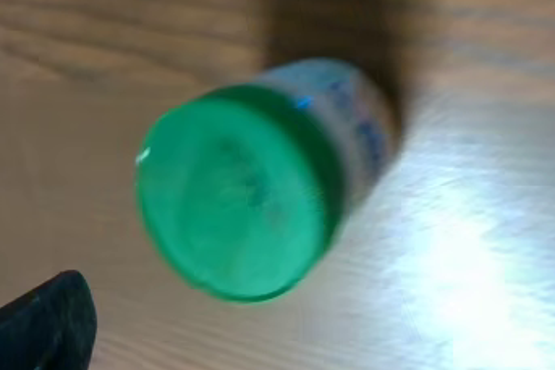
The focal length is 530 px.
Prompt: the green lid at [240, 172] how wide
No need to be exact.
Response: That'd be about 64 mm.

Prompt: From the camera, how far is the green lid at [240, 172]? No need to be exact.
Response: Looks like 156 mm.

